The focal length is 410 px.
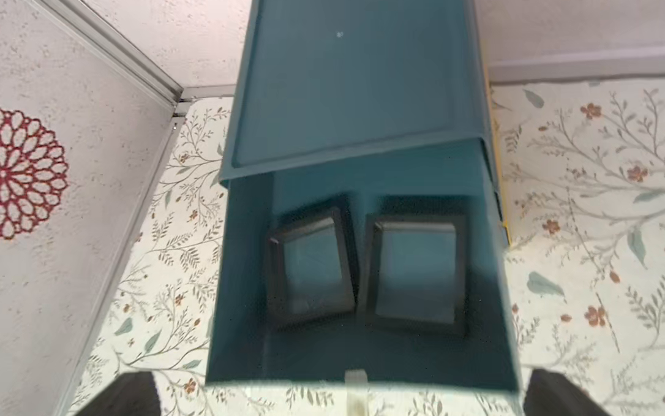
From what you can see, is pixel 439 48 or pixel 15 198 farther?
pixel 15 198

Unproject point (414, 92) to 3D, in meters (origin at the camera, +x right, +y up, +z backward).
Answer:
(0.051, 0.068, -0.251)

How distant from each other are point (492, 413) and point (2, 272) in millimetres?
646

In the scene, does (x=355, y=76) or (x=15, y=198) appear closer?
(x=355, y=76)

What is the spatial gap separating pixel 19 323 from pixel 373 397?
1.748ft

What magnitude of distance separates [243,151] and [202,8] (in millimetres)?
354

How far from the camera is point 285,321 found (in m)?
0.32

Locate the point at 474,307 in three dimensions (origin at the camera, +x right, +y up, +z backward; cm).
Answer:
(8.8, -5.6, -26.0)

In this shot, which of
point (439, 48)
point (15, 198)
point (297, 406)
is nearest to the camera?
point (439, 48)

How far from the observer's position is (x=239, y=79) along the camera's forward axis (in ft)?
1.07

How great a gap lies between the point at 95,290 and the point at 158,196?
189 mm

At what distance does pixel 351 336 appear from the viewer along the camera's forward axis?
0.30 m

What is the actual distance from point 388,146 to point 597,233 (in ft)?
0.86

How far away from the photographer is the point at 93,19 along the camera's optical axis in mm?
623

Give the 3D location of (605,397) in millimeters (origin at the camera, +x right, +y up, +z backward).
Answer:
(223, -142, -347)

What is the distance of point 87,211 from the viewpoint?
0.68m

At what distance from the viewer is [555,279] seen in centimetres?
38.8

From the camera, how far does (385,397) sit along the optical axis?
16.66 inches

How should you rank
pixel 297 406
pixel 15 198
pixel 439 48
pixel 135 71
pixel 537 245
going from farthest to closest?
pixel 135 71 > pixel 15 198 > pixel 297 406 > pixel 537 245 > pixel 439 48

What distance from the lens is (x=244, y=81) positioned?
32.3 cm

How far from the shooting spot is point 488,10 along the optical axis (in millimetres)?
441

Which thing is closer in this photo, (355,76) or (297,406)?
(355,76)

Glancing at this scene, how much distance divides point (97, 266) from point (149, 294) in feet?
0.56
